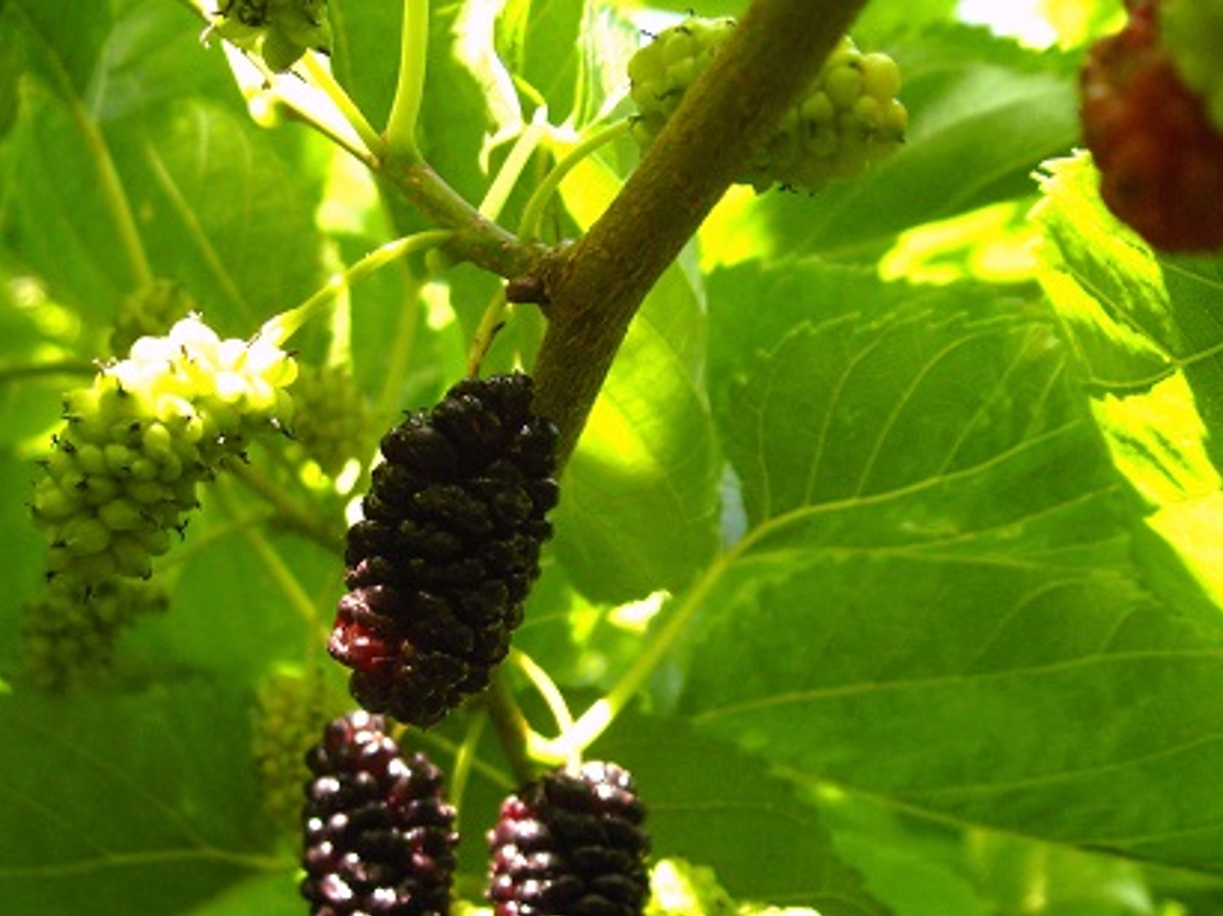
The dark purple mulberry seen at (447, 548) has a depth from the camera of 0.214 metres.
Point (471, 596) lies at roughly 0.216 metres from the camera.
The camera sees the green unripe mulberry seen at (153, 447) at a depth of 0.207 metres.
The green stem seen at (349, 278) lies at roughly 0.225 metres from the camera.
The distance from the camera to point (132, 402) is 0.209 metres.
